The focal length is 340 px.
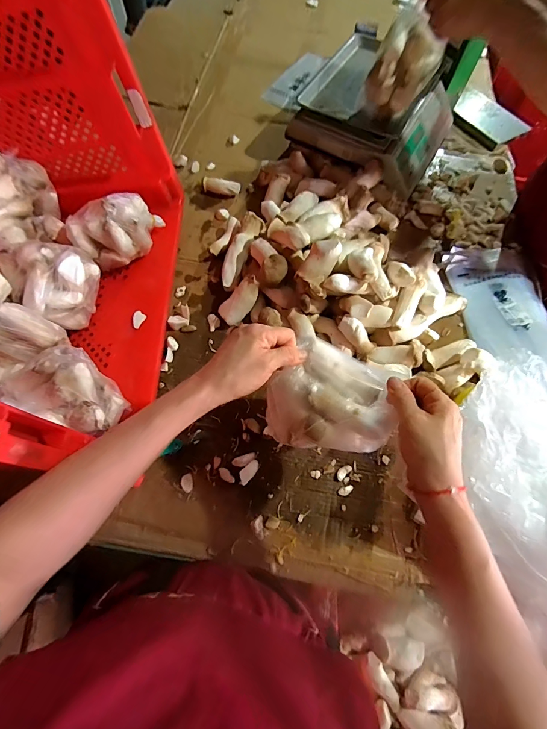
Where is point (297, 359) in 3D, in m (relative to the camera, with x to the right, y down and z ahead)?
(0.026, -0.006, 0.367)

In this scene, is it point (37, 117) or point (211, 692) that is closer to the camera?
point (211, 692)

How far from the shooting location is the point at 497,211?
2.495 ft

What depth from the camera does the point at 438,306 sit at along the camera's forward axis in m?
0.565

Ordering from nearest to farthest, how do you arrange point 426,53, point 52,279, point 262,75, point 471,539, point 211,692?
point 211,692
point 471,539
point 52,279
point 426,53
point 262,75

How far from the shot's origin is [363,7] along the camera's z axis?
1.160 m

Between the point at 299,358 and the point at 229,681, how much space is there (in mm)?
267

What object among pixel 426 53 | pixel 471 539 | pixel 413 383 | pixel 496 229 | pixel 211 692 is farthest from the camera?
pixel 496 229

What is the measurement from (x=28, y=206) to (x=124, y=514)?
55.6 centimetres

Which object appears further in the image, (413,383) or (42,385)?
(42,385)

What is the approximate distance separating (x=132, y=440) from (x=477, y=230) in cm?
79.5

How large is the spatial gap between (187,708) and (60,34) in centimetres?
75.9

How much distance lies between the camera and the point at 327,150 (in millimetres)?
761

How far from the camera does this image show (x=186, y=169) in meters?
0.788

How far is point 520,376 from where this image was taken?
0.438m

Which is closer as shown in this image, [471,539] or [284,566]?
[471,539]

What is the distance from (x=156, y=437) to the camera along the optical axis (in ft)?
1.029

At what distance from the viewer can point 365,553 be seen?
486 mm

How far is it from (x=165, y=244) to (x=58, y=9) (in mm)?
330

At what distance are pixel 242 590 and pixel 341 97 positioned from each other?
940 millimetres

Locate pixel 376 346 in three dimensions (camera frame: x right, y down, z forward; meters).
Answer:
(0.167, -0.029, 0.556)

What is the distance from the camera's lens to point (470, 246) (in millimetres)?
717

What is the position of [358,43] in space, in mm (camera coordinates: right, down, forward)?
(201, -758, 806)
